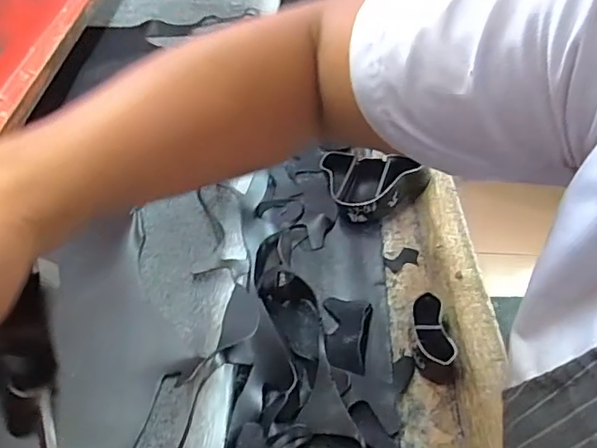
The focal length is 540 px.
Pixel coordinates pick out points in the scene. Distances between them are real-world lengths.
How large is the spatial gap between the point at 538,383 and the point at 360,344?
0.25 m

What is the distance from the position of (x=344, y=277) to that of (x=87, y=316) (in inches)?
9.89

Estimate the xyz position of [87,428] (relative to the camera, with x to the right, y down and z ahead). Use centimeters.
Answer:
(-16.1, 15.6, 41.7)

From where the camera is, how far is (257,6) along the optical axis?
39.12 inches

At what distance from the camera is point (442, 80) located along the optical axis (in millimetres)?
260

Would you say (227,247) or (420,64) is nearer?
(420,64)

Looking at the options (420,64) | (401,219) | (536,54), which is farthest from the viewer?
(401,219)

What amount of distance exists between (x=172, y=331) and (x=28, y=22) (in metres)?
0.44

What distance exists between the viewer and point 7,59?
0.62m

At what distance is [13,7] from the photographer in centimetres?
62.7

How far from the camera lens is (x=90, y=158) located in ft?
0.84

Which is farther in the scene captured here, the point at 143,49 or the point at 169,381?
the point at 143,49

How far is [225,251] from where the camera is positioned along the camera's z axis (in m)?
0.54

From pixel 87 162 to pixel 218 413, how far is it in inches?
10.37

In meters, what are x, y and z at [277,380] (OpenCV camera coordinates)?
(-0.018, 0.141, 0.486)

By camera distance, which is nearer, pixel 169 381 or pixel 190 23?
pixel 169 381

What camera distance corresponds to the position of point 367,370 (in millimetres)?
480

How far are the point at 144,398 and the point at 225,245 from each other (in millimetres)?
172

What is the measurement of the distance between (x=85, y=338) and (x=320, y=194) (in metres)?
0.33

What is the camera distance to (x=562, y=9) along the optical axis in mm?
215

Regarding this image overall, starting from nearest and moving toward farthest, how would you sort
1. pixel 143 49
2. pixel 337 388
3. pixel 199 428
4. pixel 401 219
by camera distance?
pixel 199 428, pixel 337 388, pixel 401 219, pixel 143 49

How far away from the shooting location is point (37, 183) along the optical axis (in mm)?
240

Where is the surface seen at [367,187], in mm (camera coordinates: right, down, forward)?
(83, -44, 643)
